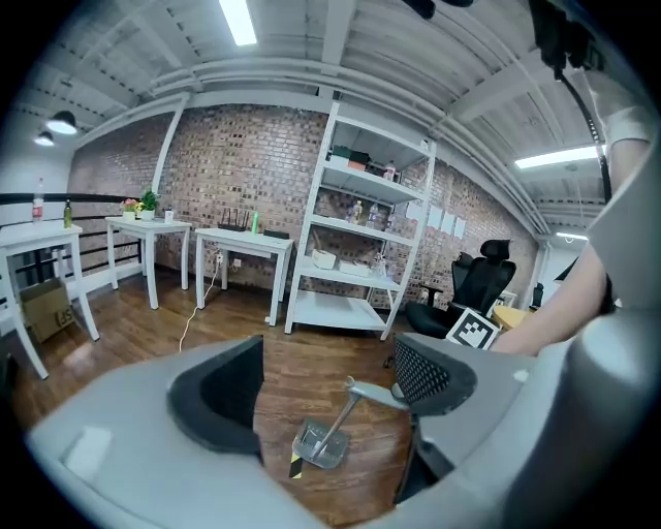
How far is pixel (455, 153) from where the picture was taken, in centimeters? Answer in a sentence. Measured from the camera, pixel (455, 153) is 171.0cm away.
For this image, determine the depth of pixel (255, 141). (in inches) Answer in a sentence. Relative to the camera, pixel (255, 141) sits at a depth of 56.0in.
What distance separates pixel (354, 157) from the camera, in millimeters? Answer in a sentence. From the viewpoint of this photo, pixel (354, 157) is 1074mm away.
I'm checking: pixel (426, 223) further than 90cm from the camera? yes
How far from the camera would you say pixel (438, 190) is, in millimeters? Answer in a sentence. Relative to the camera, pixel (438, 190) sits at a depth of 1819mm.
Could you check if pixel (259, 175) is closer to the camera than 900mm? no
